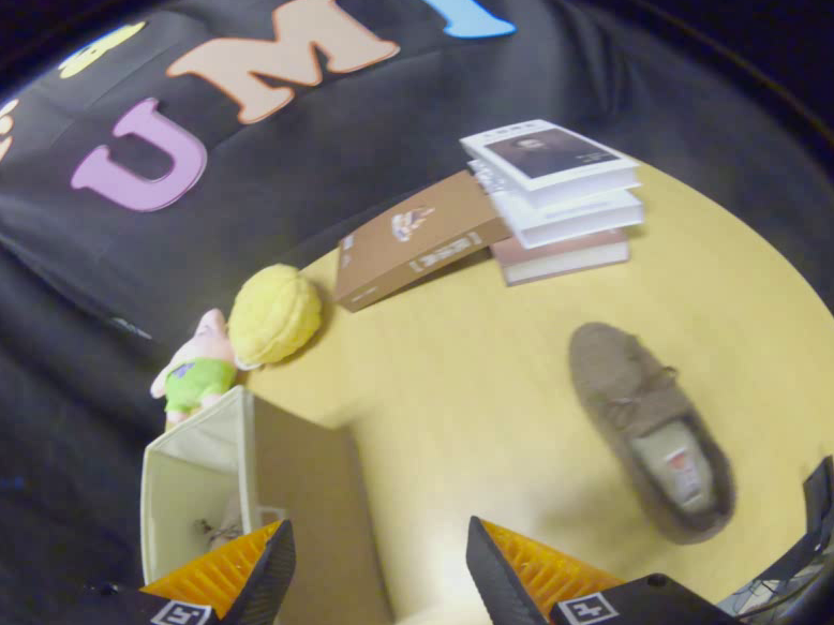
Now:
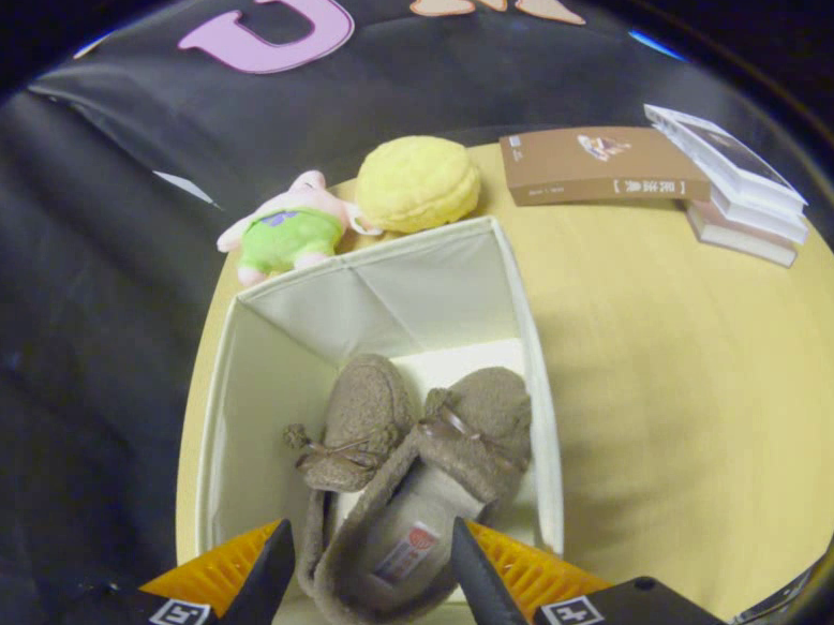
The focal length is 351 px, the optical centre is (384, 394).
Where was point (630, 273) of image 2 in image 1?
[436, 351]
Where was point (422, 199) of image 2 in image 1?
[267, 338]
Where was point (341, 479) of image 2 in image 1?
hidden
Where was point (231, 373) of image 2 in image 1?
[155, 497]
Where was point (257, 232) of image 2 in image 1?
[172, 382]
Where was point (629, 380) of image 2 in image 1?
[432, 451]
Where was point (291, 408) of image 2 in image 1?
[204, 509]
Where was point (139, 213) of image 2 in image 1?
[94, 360]
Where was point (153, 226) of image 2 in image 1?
[108, 370]
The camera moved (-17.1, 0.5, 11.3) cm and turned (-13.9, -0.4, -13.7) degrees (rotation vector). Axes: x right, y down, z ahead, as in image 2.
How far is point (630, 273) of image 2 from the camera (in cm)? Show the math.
Match in image 1: (436, 351)
Lens distortion: too large to triangulate
Estimated depth: about 28.7 cm
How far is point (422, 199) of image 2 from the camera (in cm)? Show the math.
Match in image 1: (267, 338)
Lens distortion: too large to triangulate
Estimated depth: about 34.0 cm
